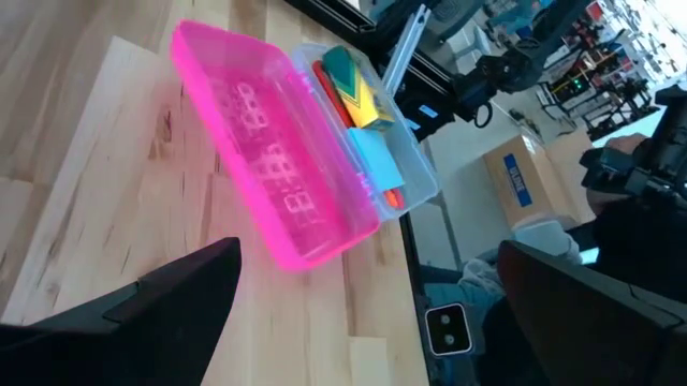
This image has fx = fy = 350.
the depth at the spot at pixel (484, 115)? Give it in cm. 196.7
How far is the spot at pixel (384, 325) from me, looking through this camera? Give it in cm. 32.6
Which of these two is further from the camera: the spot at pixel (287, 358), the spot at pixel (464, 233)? spot at pixel (464, 233)
